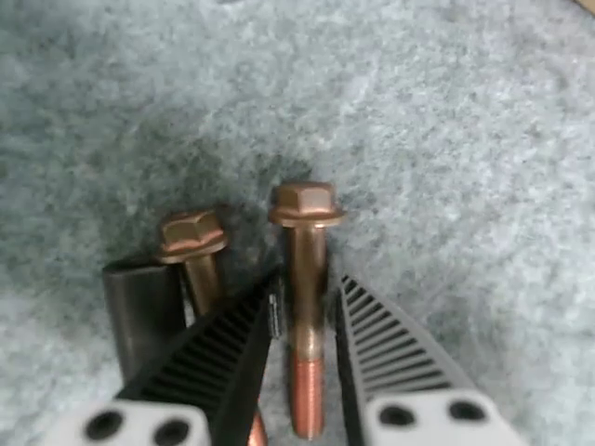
- What's the depth of the dark sleeve at [140, 311] in this frame, in mm?
- 98 millimetres.
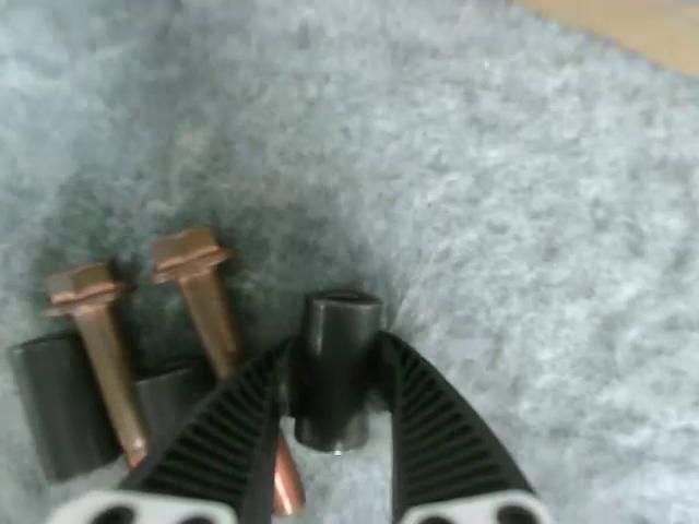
- What's the depth of the surface at [665, 367] in this frame, in mm?
- 104 millimetres.
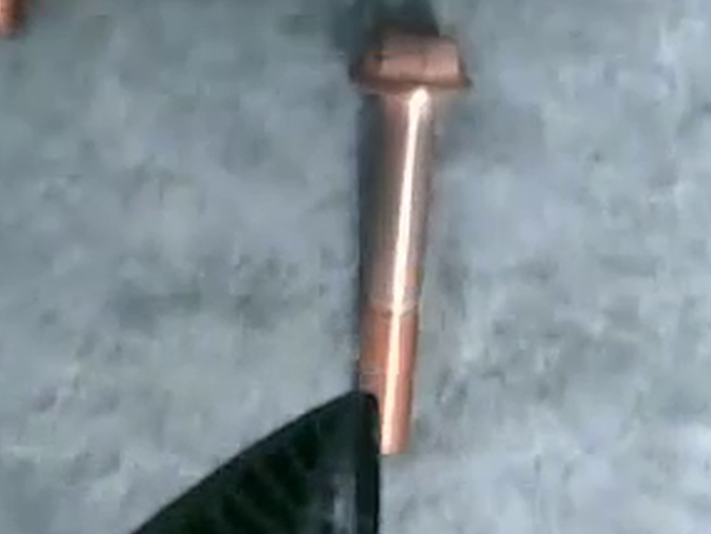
- What's the depth of the lone bolt at [397, 230] in this frame, in mm?
- 191 millimetres.
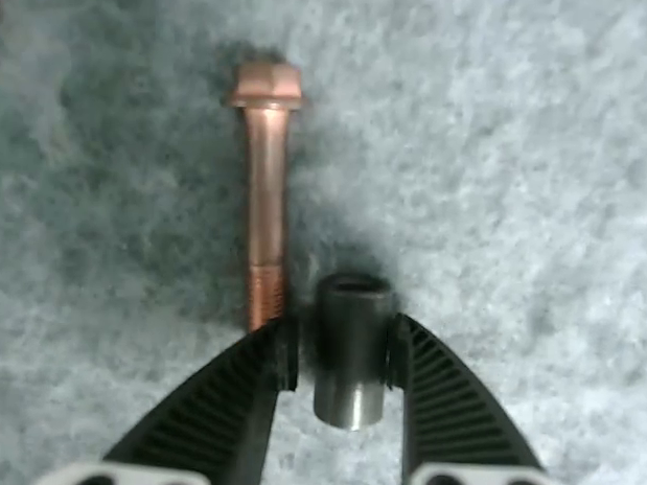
- What's the depth of the dark sleeve at [351, 336] in this frame, in mm?
- 108 millimetres.
